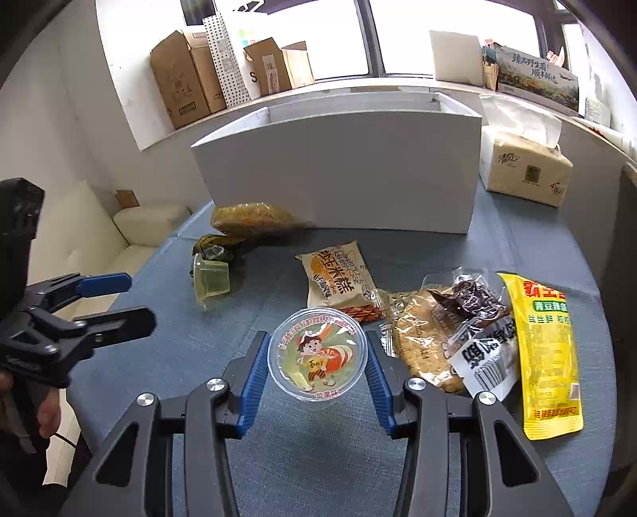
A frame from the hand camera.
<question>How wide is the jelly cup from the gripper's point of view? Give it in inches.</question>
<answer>1.8in</answer>
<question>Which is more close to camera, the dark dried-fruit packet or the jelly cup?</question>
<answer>the jelly cup</answer>
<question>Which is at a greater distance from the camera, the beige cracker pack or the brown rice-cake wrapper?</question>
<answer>the brown rice-cake wrapper</answer>
